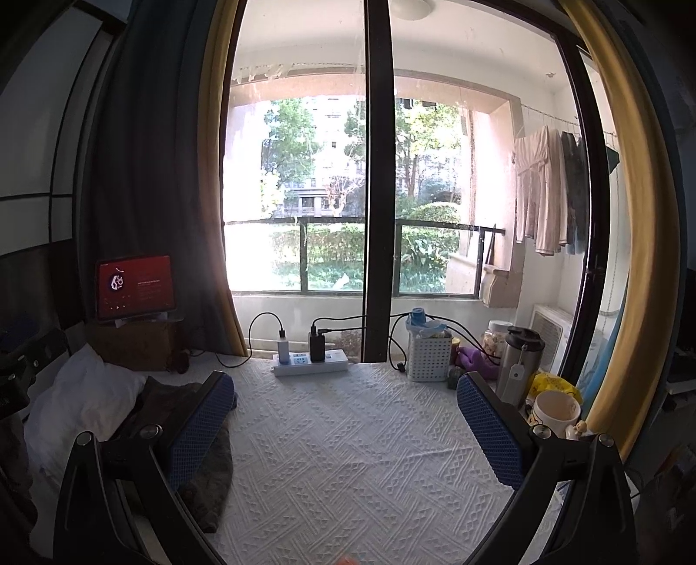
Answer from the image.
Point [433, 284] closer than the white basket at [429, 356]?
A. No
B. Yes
A. No
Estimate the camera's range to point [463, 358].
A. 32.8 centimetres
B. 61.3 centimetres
B. 61.3 centimetres
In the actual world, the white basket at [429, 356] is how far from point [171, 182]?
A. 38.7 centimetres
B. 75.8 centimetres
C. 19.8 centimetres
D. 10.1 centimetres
B. 75.8 centimetres
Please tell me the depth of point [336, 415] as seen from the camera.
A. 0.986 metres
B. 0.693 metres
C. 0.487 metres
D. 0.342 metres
C. 0.487 metres
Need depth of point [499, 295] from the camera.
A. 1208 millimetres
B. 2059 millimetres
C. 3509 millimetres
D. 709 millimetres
B. 2059 millimetres
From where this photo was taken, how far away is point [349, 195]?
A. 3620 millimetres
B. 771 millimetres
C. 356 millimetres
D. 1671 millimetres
B. 771 millimetres
